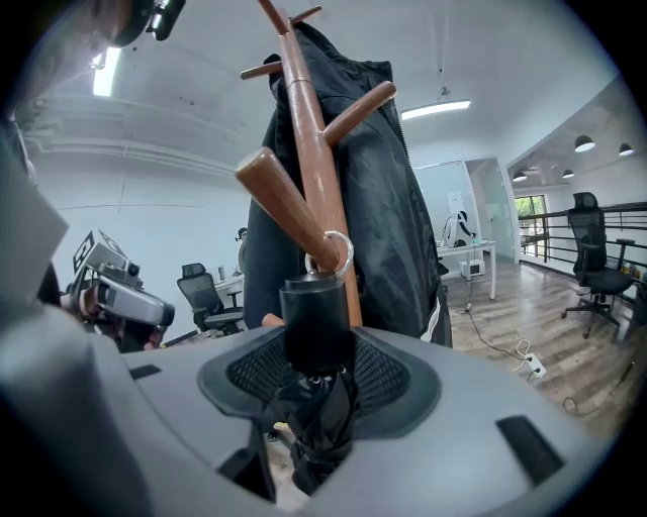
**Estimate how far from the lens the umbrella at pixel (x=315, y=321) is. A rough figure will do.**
8 cm.

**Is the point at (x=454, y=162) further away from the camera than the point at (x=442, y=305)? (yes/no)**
Yes.

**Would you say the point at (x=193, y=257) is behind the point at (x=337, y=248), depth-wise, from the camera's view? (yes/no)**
Yes.

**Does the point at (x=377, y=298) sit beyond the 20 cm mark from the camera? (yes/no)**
No.

